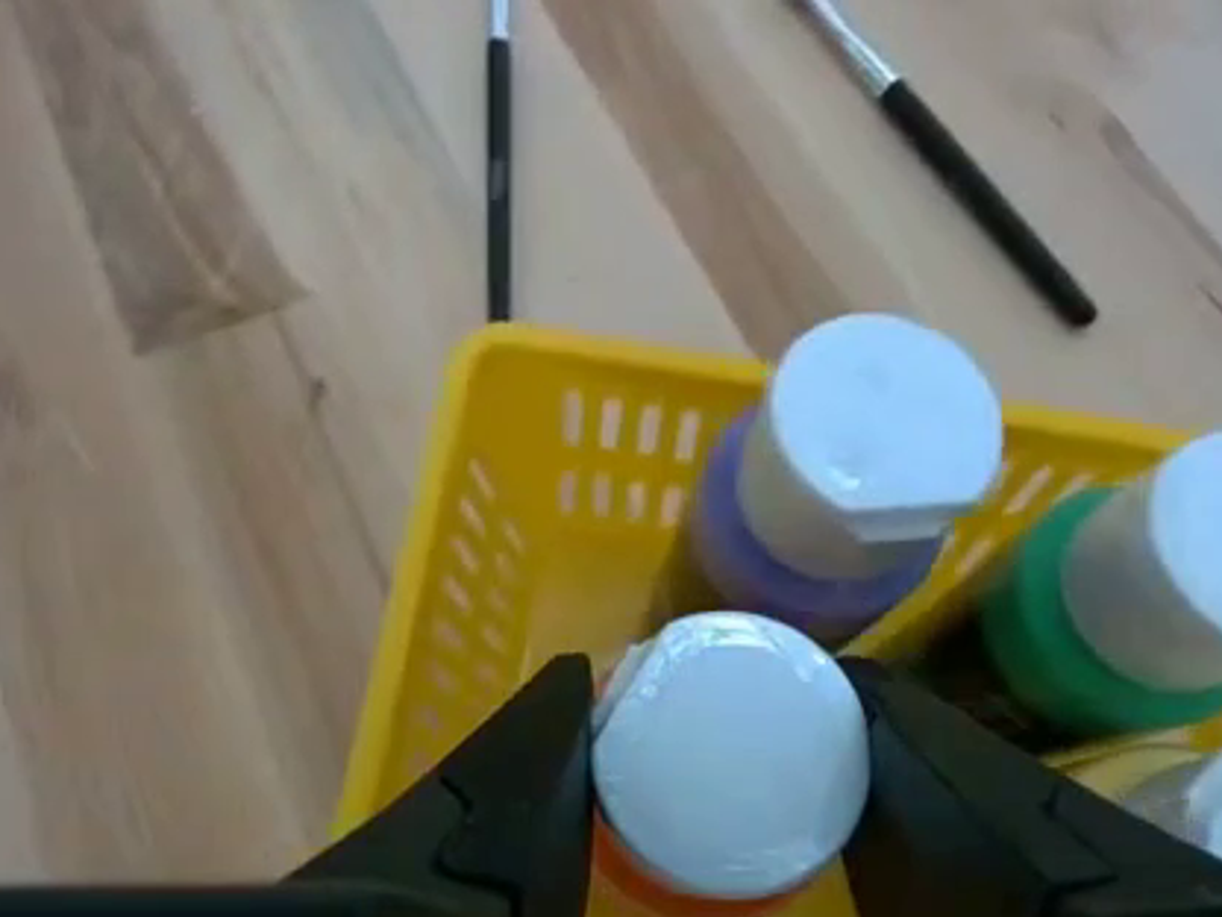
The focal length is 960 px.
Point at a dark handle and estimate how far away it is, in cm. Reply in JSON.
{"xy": [915, 121], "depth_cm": 25.2}
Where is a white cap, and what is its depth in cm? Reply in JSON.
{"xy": [727, 721], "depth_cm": 8.8}
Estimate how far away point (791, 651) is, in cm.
9.1
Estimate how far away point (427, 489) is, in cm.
14.7
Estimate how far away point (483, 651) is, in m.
0.171
